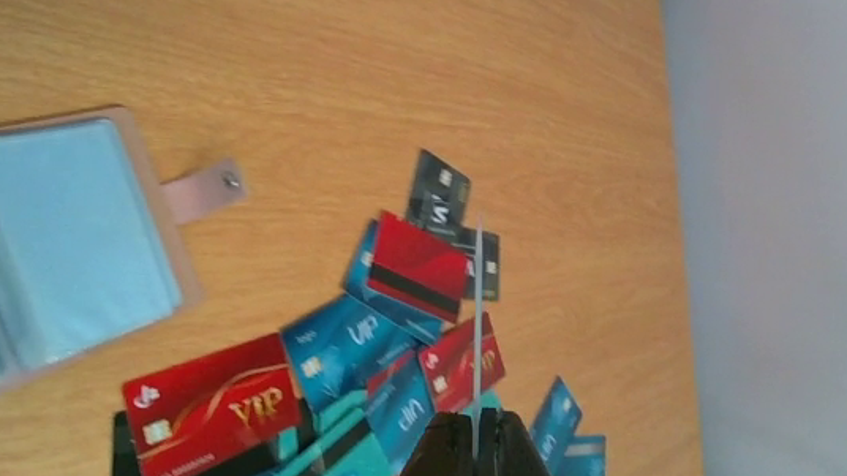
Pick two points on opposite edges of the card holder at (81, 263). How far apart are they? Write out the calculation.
True size ≈ 10.4 cm
Edges: (64, 118), (86, 349)
Apparent size = √((86 - 64)² + (349 - 118)²) = 232 px
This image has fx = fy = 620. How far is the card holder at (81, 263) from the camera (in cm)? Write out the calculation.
Depth = focal length · true size / apparent size = 620 · 10.4 / 232 = 27.8 cm
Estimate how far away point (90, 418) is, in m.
0.276
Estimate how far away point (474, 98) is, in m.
0.497
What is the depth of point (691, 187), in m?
0.795
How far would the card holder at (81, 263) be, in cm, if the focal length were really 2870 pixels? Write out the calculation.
Depth = focal length · true size / apparent size = 2870 · 10.4 / 232 = 128.7 cm
